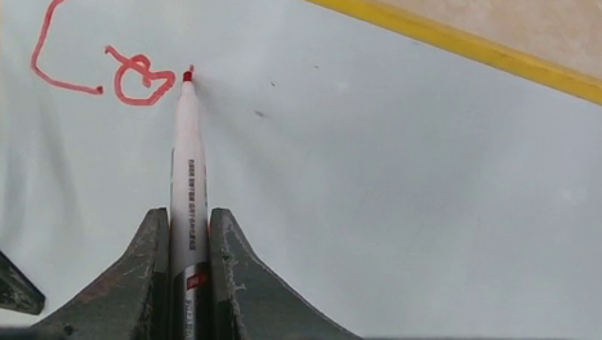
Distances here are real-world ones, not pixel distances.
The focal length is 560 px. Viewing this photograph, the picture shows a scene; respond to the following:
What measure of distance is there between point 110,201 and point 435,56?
0.449ft

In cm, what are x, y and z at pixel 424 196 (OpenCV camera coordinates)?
(4.1, 0.9, 20.1)

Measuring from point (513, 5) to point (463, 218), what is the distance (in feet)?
0.94

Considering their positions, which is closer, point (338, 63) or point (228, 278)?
point (228, 278)

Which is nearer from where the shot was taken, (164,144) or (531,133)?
(531,133)

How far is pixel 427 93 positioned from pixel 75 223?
15.4 cm

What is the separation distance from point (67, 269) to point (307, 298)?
0.11 m

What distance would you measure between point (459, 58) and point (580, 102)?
0.04m

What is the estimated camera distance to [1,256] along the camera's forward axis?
0.25 metres

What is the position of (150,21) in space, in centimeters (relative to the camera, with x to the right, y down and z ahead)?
(-5.0, -5.0, 17.8)

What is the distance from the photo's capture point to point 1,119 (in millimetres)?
208

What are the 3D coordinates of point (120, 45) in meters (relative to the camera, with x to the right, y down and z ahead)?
(-0.062, -0.043, 0.184)

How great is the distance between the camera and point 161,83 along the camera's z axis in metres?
0.19

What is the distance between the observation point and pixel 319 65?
180 millimetres

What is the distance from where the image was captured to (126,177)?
0.21m

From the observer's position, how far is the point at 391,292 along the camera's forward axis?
0.744ft

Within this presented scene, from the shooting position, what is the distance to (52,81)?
196 millimetres

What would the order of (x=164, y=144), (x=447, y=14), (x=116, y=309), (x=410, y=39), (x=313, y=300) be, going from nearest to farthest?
(x=116, y=309) < (x=410, y=39) < (x=164, y=144) < (x=313, y=300) < (x=447, y=14)

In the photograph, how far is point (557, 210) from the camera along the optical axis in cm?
19.7

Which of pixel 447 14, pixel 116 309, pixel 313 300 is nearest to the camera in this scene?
pixel 116 309

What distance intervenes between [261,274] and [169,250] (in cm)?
2.1

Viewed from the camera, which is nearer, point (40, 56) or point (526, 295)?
point (40, 56)

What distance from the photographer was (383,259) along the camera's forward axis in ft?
0.72
